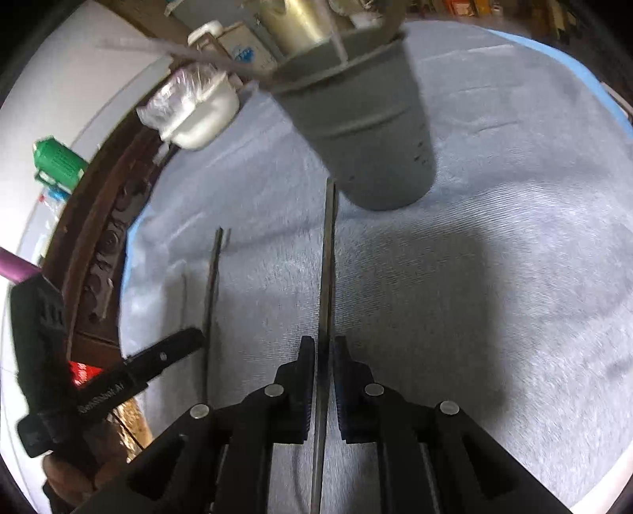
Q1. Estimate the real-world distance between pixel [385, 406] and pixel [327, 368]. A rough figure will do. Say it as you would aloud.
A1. Sixty-four millimetres.

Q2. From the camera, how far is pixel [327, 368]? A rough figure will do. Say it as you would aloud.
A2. One hundred thirty millimetres.

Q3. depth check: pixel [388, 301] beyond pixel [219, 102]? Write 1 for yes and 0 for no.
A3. 0

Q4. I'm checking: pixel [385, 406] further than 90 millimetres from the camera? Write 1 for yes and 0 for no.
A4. 0

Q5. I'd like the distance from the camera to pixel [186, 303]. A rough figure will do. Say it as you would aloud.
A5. Two hundred twenty-four millimetres.

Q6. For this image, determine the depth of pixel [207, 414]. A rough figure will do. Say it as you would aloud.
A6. Sixty-two millimetres.

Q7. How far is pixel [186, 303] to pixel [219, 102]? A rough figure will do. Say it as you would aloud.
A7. Three hundred sixty-one millimetres.

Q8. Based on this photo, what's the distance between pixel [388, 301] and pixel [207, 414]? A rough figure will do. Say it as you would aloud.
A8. One hundred five millimetres.

